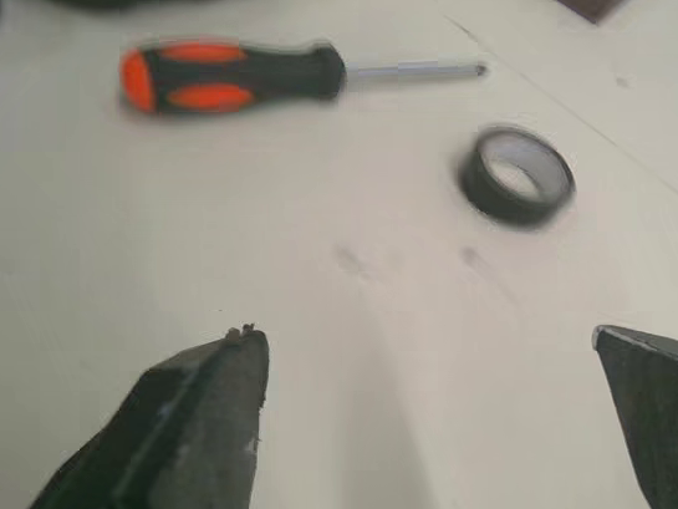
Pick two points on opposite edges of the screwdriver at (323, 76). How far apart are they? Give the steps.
True size ~ 18.3 cm
Endpoints: (121, 76), (477, 76)
Apparent size = 477 - 121 = 356 px
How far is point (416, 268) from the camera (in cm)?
19.6
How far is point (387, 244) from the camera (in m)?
0.199
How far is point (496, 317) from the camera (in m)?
0.191
